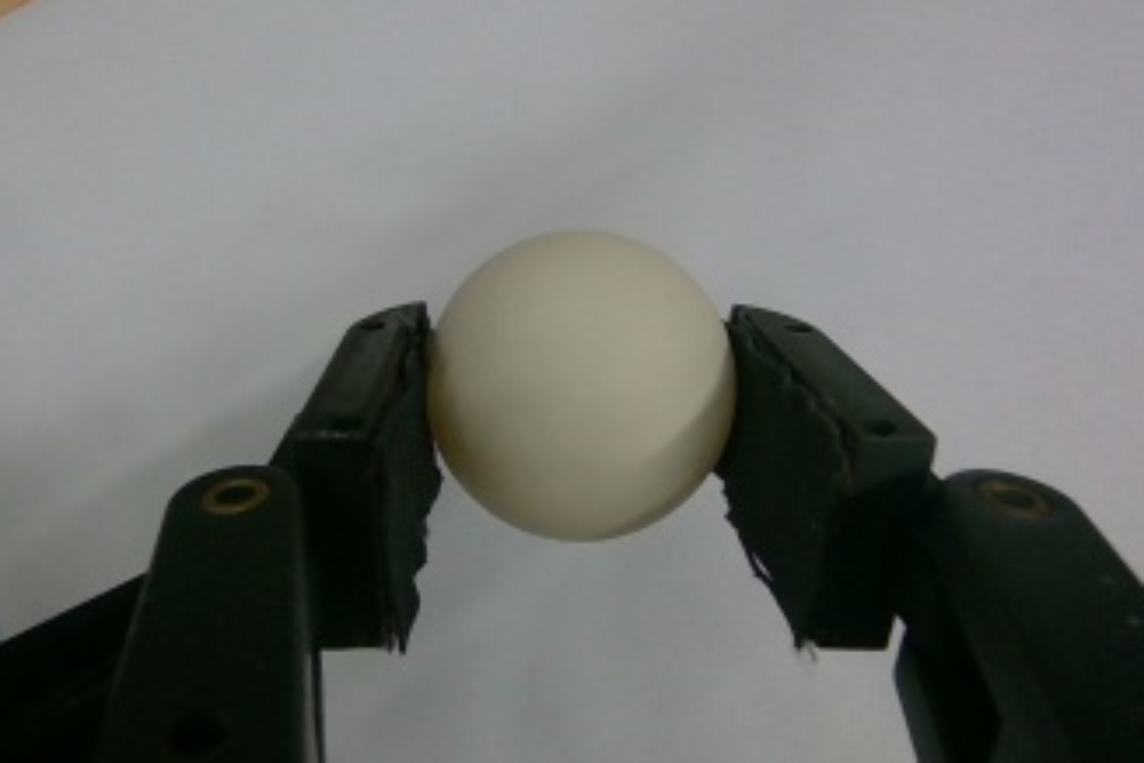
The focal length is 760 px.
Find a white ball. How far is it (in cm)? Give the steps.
Location: (547, 453)
Opposite edges: (432, 385), (732, 385)
Size in the image = 732 − 432 = 300 px
Real size ≈ 3.7 cm
Distance = focal length × real size ÷ size in the image = 760 × 3.7 ÷ 300 = 9.4 cm
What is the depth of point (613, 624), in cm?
18.3
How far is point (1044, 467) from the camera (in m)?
0.195
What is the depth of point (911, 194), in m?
0.219
